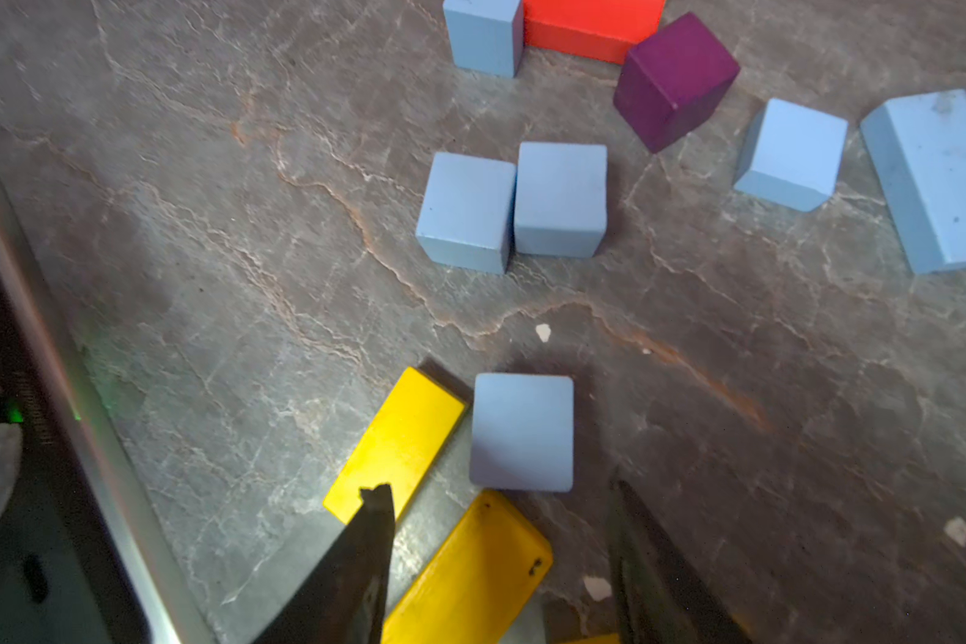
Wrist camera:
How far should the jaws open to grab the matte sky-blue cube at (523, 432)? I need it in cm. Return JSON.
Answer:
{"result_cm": 3.0}
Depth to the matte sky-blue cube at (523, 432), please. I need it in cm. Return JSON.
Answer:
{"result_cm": 12.0}
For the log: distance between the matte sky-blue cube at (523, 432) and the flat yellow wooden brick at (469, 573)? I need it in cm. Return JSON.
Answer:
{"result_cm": 4.5}
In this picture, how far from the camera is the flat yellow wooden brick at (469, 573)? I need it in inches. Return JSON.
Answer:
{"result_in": 4.9}
